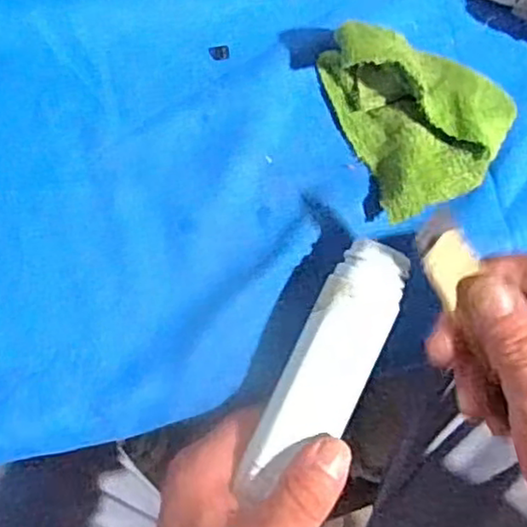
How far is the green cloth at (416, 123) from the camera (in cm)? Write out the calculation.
Edges: (348, 21), (443, 204)
True size: about 10.4 cm
Apparent size = sqrt((443 - 348)^2 + (204 - 21)^2) = 206 px
Focal length: about 660 px
Depth = focal length * true size / apparent size = 660 * 10.4 / 206 = 33.3 cm
